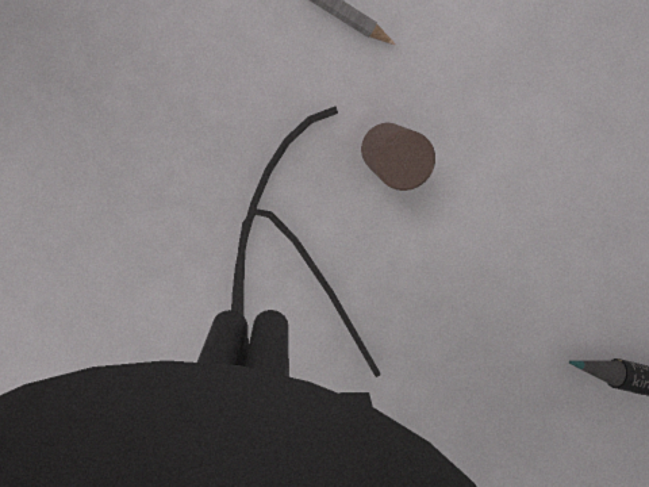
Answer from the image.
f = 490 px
The cylinder seen at 398,156 and the point at 568,380 sit about 193mm from each other.
Along the camera's viewing axis, the cylinder seen at 398,156 is 210mm out.
Looking through the camera, the point at 633,459 is about 327mm away.
The camera sees the point at 206,294 at a depth of 272mm.
The picture puts the point at 532,283 at a depth of 284mm.
Looking at the point at 103,184 and the point at 568,380, the one further back is the point at 568,380.
From the viewpoint of this photo, the point at 442,388 is 301mm away.
